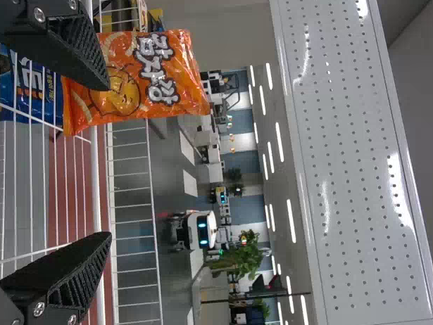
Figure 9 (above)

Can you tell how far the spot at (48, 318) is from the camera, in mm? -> 98 millimetres
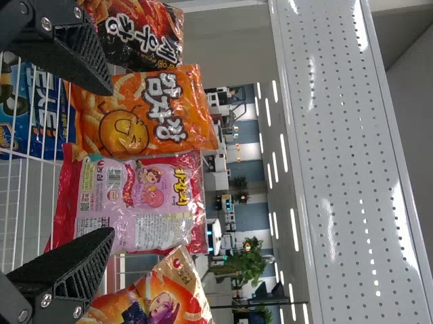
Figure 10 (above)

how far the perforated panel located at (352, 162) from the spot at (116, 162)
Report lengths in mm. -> 377 millimetres
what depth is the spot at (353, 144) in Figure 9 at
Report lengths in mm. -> 447 millimetres
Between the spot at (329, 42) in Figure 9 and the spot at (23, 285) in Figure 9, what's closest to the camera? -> the spot at (23, 285) in Figure 9
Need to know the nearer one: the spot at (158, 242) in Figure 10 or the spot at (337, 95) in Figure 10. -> the spot at (158, 242) in Figure 10
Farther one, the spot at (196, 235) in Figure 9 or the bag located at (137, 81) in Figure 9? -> the spot at (196, 235) in Figure 9
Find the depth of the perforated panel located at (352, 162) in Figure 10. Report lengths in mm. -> 449 millimetres
